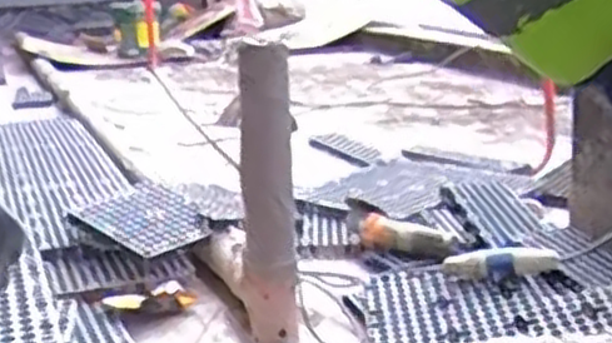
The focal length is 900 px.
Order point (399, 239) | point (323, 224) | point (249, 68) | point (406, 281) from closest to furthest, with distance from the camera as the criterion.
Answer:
point (249, 68)
point (406, 281)
point (399, 239)
point (323, 224)

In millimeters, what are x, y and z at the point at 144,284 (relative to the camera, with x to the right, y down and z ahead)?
(-341, 239, 1906)

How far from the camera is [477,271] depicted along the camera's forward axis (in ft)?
5.664

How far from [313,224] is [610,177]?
787mm

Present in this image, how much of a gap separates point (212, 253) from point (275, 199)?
40.1 cm

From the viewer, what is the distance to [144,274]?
1926 millimetres

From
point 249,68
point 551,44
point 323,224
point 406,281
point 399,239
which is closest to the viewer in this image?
point 551,44

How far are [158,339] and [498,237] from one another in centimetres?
80.5

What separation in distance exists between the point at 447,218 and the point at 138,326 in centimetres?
85.4

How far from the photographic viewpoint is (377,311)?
5.857 feet

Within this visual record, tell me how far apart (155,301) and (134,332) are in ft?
0.298

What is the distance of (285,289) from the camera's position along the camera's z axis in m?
1.711

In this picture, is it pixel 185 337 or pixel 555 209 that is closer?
pixel 185 337

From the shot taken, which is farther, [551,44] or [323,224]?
[323,224]

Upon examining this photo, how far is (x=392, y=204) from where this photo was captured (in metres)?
2.524

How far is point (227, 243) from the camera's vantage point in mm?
2021

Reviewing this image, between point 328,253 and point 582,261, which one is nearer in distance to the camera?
point 582,261

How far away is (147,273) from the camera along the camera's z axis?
1.925m

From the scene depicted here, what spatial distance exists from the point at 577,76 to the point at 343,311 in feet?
5.402

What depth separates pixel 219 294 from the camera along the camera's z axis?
195.6 cm

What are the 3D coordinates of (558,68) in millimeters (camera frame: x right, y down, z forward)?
(57, -23, 204)

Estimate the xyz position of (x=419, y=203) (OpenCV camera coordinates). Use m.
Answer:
(0.312, 0.088, 2.479)

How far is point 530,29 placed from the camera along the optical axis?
198 millimetres
